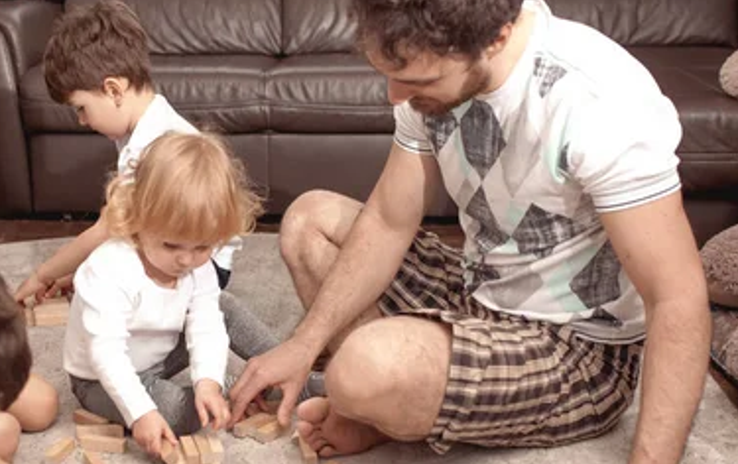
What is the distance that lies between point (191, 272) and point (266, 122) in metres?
1.62

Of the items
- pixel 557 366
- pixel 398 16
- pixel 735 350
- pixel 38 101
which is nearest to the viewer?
pixel 398 16

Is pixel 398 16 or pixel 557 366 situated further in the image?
pixel 557 366

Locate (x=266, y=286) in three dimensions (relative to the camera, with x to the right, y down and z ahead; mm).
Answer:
(-266, 141, 3016)

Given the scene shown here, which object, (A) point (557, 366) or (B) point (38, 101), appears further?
(B) point (38, 101)

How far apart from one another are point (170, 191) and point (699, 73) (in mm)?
2267

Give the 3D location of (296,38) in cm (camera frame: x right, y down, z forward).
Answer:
(-26, -70, 419)

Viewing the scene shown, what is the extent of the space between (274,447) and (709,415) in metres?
0.86

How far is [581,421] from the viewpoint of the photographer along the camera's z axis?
2055 millimetres

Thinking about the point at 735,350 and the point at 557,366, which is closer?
the point at 557,366

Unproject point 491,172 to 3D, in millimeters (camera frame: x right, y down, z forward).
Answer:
(200, -98, 1935)

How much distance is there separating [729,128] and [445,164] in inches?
60.5

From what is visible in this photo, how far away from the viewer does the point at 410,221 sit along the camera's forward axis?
6.93ft

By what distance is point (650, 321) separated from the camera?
179 centimetres

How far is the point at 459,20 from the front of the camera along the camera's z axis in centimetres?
165

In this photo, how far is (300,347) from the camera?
80.9 inches

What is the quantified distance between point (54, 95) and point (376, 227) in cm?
96

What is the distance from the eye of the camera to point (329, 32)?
419 centimetres

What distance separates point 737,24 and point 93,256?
299cm

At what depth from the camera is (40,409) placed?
2.10 m

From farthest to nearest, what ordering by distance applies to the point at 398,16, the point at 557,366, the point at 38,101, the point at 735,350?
the point at 38,101 → the point at 735,350 → the point at 557,366 → the point at 398,16

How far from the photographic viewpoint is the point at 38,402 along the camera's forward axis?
2.09 m

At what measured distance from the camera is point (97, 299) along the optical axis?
76.8 inches
